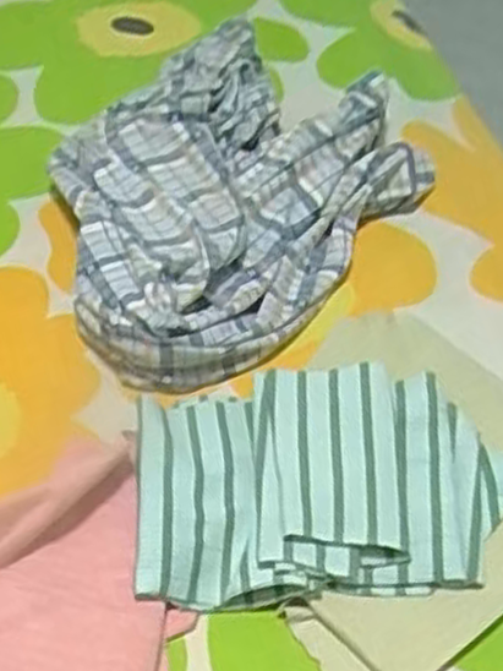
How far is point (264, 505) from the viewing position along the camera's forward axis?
2.195 ft

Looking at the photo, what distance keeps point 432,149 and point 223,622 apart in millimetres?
536

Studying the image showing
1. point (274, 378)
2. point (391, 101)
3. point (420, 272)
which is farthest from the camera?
point (391, 101)

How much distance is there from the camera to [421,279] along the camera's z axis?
873mm

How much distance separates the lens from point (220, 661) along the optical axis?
627mm

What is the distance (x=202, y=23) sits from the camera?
1.075m

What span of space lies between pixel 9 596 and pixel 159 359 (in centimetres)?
22.9

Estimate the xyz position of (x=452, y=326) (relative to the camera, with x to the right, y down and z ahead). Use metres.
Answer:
(0.174, -0.006, 0.845)

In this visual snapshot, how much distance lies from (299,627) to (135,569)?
0.399 feet

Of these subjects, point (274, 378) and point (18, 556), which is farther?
point (274, 378)

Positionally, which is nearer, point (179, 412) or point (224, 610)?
point (224, 610)

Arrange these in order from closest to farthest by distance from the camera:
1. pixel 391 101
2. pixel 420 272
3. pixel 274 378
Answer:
pixel 274 378 < pixel 420 272 < pixel 391 101

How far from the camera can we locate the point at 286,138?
3.015ft

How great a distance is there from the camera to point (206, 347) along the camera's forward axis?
0.773 metres

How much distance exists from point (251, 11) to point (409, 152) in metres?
0.275

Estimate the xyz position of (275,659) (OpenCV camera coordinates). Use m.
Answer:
(0.018, 0.222, 0.630)

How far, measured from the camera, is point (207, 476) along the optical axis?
2.313 ft

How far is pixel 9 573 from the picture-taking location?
0.637 metres

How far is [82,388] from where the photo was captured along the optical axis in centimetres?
79.1

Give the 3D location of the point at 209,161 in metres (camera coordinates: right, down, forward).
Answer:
(-0.039, -0.156, 0.886)

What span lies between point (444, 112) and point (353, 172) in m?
0.189

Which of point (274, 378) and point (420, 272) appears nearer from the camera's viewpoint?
point (274, 378)

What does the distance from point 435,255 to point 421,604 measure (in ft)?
1.185
